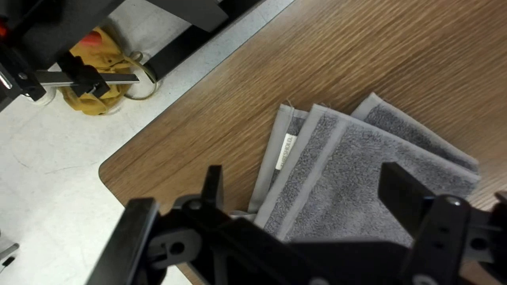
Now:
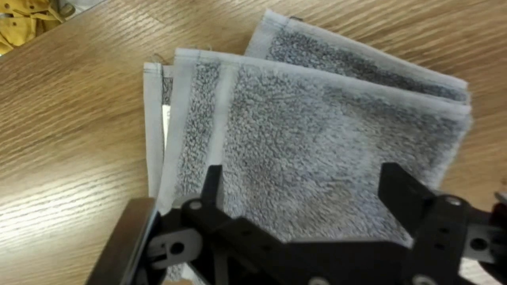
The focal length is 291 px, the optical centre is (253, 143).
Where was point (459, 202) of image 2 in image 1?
on the gripper
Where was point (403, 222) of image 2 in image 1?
on the gripper
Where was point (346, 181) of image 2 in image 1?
out of view
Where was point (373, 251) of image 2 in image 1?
on the gripper
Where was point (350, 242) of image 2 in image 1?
on the gripper
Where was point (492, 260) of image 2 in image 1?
on the gripper
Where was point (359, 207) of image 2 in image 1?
out of view
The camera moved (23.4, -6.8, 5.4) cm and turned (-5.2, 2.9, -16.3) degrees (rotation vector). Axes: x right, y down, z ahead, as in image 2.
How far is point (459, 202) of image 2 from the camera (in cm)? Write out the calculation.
Match in image 1: it moves with the camera, so can't triangulate
Depth ≈ 11.4 cm
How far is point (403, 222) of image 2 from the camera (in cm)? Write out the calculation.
Match in image 1: it moves with the camera, so can't triangulate
Depth ≈ 13.8 cm
